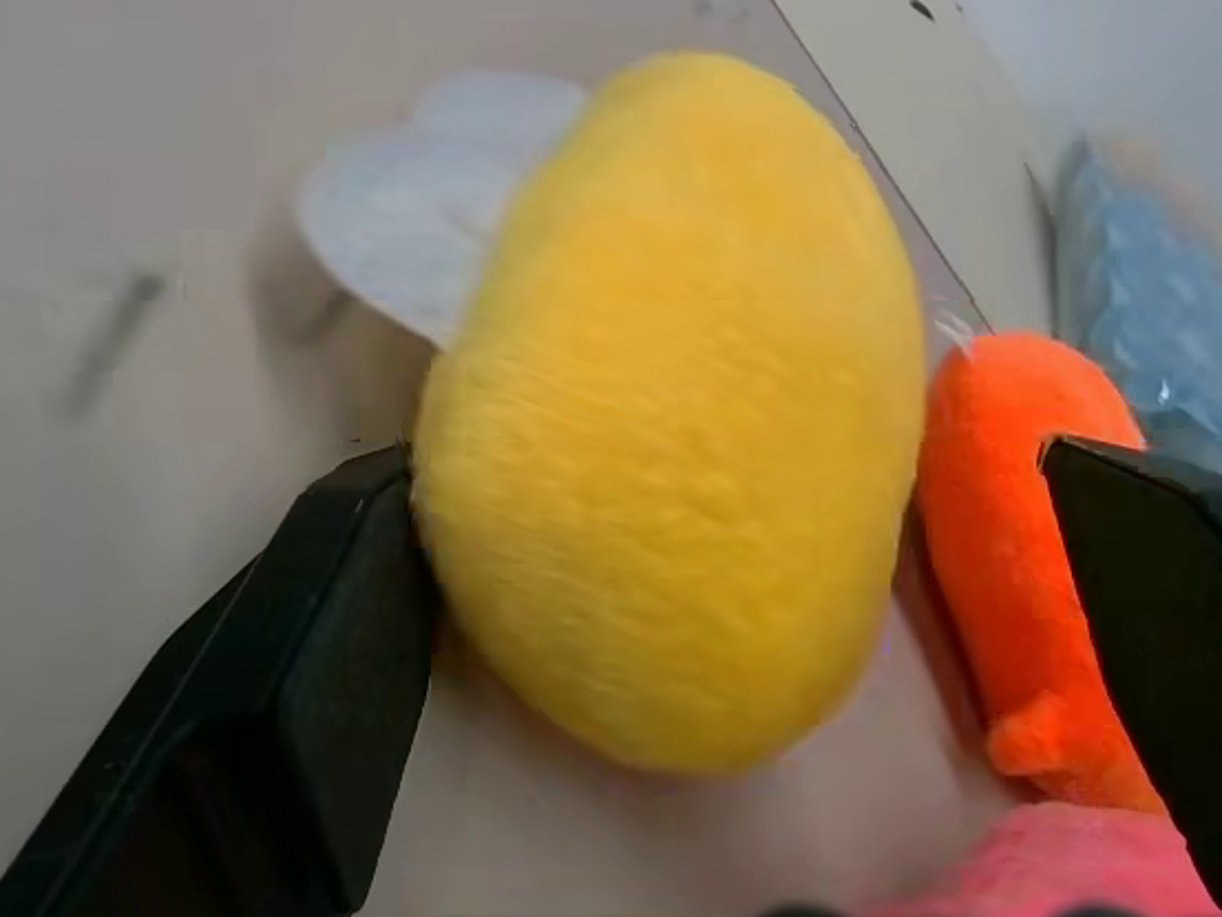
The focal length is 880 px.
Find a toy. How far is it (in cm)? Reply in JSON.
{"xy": [668, 409], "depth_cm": 8.2}
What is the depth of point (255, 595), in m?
0.07
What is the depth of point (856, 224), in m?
0.11
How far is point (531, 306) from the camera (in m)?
0.08
